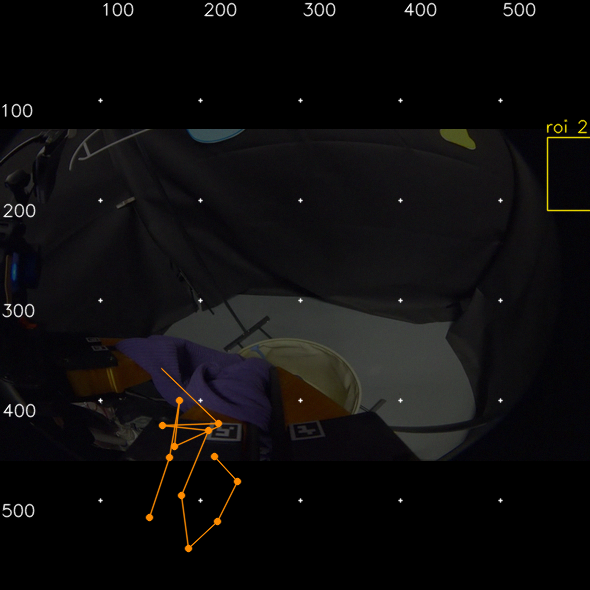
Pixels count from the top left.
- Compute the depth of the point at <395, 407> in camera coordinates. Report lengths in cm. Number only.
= 61.3
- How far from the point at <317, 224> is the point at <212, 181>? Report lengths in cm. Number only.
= 44.9
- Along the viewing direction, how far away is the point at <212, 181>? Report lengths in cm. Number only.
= 61.3
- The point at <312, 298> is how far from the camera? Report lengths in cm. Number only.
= 104.0
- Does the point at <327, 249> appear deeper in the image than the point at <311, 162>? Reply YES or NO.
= YES.
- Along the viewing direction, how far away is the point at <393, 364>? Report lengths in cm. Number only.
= 74.5
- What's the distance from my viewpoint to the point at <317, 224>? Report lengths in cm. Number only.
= 67.4
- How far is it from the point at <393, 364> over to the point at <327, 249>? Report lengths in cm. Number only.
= 61.0
